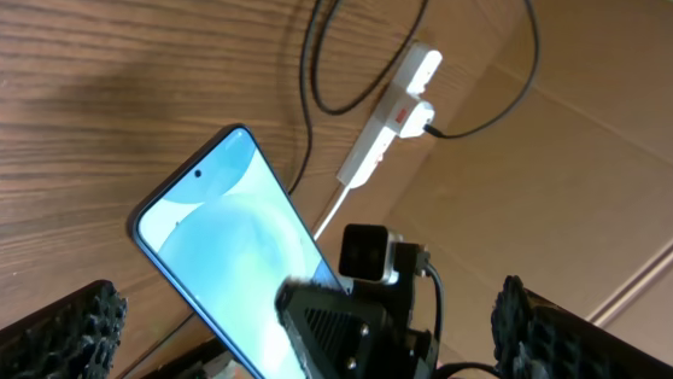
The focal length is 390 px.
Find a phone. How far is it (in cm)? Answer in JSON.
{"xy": [220, 233], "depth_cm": 18.1}
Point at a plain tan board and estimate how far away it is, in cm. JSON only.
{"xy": [619, 71], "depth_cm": 66.7}
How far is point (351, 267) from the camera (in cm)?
29.0
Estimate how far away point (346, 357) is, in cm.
23.1
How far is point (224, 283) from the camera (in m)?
0.18
